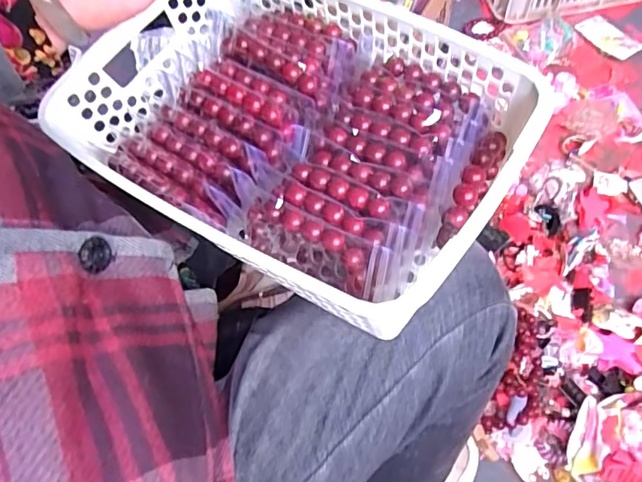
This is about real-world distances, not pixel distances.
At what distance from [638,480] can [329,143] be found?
24.37 inches

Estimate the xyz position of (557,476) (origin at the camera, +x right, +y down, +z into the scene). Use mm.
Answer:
(314, 309, 694)

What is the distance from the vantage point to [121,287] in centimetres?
25.7

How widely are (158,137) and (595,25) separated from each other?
3.323ft

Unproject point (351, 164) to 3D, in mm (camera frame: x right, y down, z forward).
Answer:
(20, -50, 333)

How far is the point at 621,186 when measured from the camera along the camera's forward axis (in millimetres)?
865

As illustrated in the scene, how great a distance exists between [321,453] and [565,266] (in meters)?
0.575

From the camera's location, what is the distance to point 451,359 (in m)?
0.356

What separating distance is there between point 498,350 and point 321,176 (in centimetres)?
18.1

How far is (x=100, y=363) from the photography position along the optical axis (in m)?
0.221

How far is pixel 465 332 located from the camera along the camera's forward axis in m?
0.360

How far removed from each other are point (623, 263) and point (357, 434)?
0.657 meters

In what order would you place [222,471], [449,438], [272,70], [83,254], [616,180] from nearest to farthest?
1. [83,254]
2. [222,471]
3. [272,70]
4. [449,438]
5. [616,180]

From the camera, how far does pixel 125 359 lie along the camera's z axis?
0.226 m

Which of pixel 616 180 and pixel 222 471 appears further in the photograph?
pixel 616 180

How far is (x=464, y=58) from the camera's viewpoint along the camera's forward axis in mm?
331

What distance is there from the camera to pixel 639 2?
105.5 centimetres

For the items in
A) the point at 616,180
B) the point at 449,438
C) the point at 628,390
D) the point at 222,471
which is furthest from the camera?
the point at 616,180

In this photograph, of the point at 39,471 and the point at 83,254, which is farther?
the point at 83,254

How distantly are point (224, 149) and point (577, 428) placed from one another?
0.602m

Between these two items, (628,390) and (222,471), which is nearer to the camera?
(222,471)

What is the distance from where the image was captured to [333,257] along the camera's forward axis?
1.036 feet

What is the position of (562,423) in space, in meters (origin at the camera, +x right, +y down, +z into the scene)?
(0.328, 0.245, 0.706)
